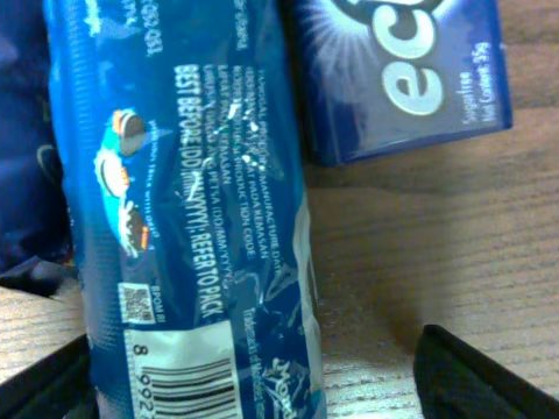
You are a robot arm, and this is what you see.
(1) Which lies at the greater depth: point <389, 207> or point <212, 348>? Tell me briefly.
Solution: Farther: point <389, 207>
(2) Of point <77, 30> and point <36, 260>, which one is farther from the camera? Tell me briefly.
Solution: Probably point <36, 260>.
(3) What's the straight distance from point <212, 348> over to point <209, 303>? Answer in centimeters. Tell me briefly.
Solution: About 0.8 centimetres, straight-line.
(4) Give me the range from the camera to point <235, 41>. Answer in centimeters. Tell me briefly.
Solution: 6.1 centimetres from the camera.
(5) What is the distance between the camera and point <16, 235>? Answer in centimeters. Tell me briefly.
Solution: 7.4 centimetres or so.
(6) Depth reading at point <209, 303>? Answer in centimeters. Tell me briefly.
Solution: It's roughly 6.2 centimetres from the lens.
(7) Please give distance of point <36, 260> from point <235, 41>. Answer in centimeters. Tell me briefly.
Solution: I'd say 6.1 centimetres.
